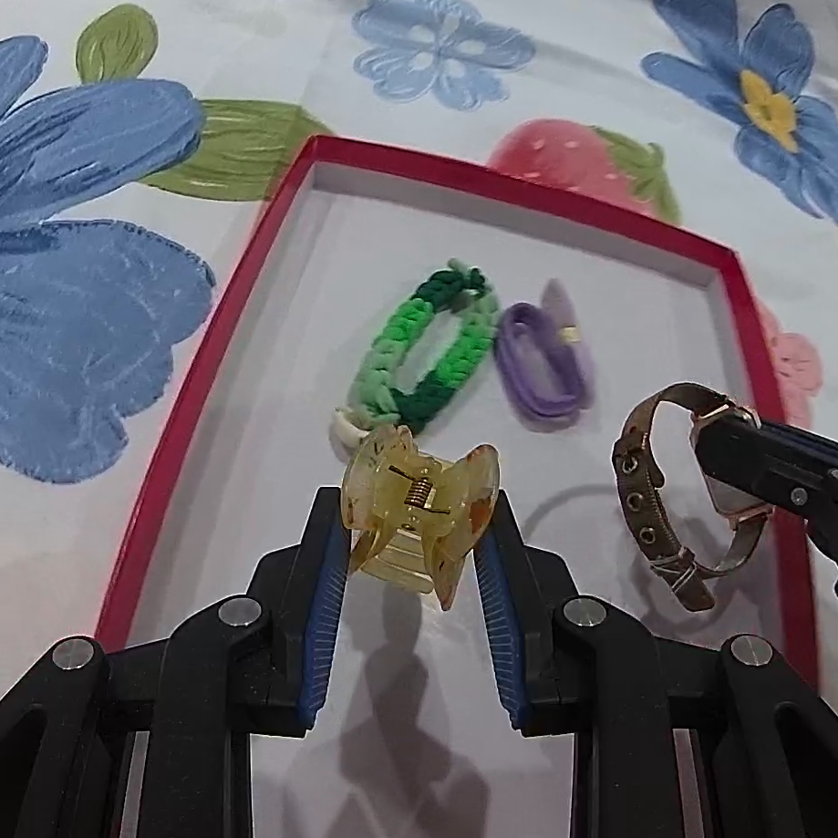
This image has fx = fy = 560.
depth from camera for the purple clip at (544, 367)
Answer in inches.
Roughly 8.0 in.
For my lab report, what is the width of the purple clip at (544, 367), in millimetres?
Roughly 33 mm.
